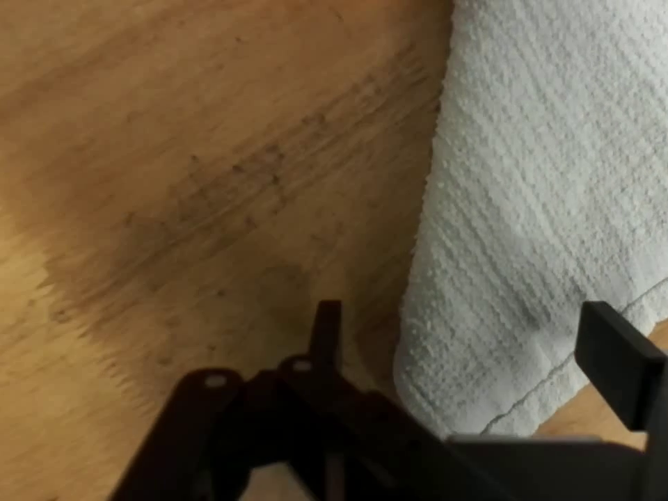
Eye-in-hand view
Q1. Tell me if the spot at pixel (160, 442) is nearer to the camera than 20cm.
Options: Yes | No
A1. Yes

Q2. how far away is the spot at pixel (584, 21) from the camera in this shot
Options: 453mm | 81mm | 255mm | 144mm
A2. 144mm

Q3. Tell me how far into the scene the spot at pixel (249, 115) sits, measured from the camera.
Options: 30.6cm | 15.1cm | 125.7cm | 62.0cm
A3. 15.1cm

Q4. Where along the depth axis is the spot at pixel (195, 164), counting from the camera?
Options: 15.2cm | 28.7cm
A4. 15.2cm

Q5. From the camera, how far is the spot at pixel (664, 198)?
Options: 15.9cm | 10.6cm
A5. 15.9cm

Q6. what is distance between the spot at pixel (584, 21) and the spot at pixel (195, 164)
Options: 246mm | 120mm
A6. 120mm

